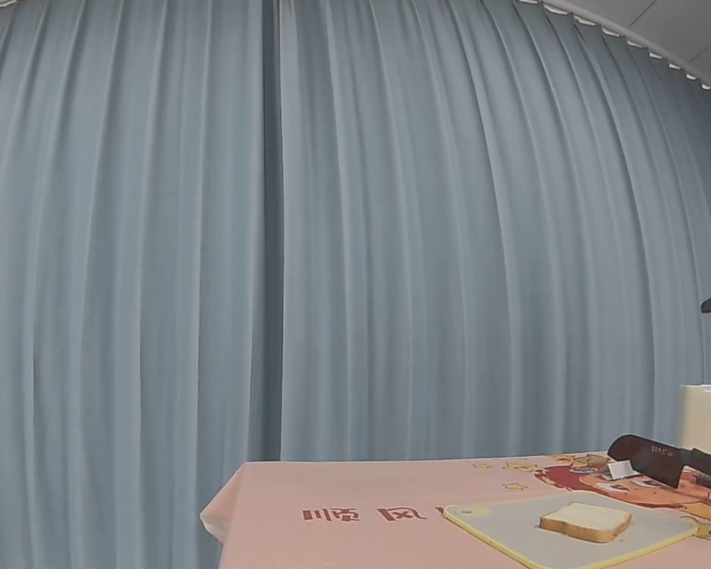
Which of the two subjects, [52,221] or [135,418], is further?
[52,221]

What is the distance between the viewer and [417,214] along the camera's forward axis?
1449 millimetres

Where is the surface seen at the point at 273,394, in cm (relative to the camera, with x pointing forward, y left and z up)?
(117.0, 24.5, -33.3)

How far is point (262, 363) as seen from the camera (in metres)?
1.19

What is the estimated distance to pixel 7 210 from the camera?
111.8 centimetres

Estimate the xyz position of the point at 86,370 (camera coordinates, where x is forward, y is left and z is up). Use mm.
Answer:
(1057, 856, -246)

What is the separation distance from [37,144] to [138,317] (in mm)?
858

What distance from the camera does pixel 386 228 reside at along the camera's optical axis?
141.7 cm

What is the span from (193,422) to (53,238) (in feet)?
2.73

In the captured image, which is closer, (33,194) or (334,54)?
(33,194)

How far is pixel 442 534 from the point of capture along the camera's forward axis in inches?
13.89

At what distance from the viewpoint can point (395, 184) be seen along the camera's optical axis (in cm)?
143.8

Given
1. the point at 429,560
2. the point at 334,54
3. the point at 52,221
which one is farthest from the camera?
the point at 334,54

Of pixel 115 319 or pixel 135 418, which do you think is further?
pixel 115 319

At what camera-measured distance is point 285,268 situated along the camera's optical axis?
4.089 feet

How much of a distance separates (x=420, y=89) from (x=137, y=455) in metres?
1.72

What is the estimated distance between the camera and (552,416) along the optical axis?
138.0 centimetres

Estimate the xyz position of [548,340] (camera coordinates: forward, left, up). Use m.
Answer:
(1.459, -0.721, -0.174)

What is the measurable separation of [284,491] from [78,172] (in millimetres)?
1351

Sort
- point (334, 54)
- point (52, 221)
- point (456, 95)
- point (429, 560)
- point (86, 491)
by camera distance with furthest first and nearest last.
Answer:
point (456, 95), point (334, 54), point (52, 221), point (86, 491), point (429, 560)

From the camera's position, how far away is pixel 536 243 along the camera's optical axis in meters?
1.56

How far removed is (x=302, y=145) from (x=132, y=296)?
2.539 feet

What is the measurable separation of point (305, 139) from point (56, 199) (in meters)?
0.91
